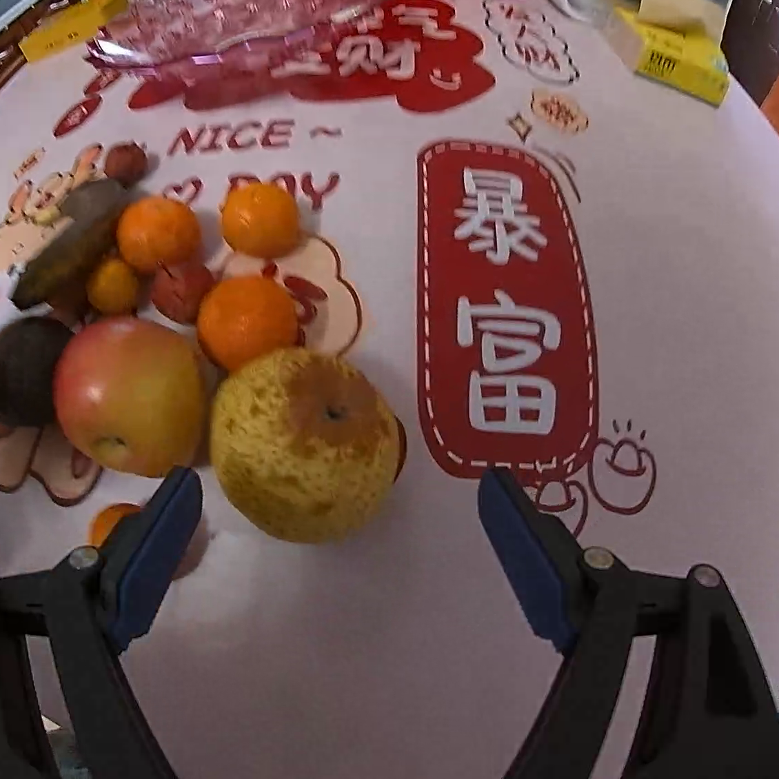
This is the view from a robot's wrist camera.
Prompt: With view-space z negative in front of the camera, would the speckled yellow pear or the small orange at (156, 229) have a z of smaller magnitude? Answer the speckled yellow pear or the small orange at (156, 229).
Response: the speckled yellow pear

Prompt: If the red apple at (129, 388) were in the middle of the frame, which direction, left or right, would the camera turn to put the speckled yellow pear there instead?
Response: right

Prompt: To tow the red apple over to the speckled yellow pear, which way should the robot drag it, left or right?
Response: right

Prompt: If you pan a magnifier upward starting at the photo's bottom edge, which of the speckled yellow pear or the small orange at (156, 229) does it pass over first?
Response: the speckled yellow pear

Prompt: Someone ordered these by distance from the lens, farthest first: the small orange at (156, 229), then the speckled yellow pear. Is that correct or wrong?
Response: correct

